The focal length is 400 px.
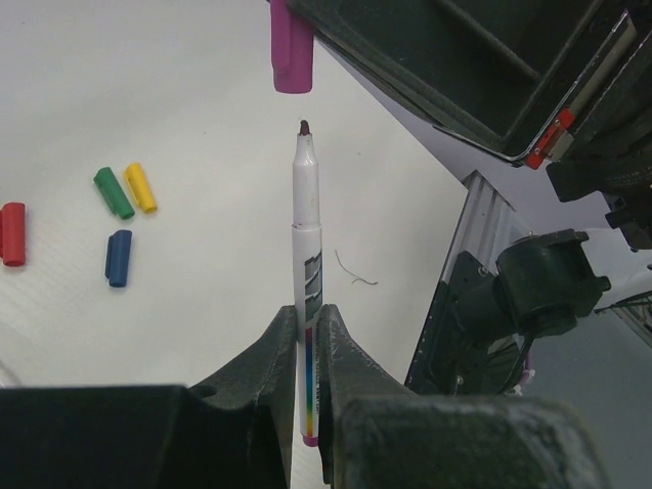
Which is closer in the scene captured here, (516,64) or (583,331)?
(516,64)

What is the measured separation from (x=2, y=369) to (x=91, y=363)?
4.3cm

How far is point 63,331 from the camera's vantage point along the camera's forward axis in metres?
0.246

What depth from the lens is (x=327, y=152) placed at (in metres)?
0.473

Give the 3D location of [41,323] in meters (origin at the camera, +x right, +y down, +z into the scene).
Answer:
(-0.173, 0.048, 0.242)

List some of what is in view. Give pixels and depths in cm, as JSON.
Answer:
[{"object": "worktop", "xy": [204, 122], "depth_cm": 39.0}, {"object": "pen", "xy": [305, 219], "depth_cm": 12.7}, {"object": "purple cap", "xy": [292, 48], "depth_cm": 10.7}]

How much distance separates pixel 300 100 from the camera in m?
0.490

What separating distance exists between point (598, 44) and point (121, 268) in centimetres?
28.4

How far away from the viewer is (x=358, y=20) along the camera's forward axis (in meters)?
0.103

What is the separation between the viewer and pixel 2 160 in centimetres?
27.3

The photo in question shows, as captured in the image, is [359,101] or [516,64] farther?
[359,101]

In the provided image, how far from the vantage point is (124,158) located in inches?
12.77

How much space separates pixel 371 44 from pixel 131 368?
244 mm

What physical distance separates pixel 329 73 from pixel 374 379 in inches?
21.44

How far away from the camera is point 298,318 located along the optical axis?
0.137 metres

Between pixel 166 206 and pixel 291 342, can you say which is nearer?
pixel 291 342

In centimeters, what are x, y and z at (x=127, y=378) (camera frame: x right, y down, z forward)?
(-12.7, 8.5, 25.3)

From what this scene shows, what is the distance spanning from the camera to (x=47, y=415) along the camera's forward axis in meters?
0.034
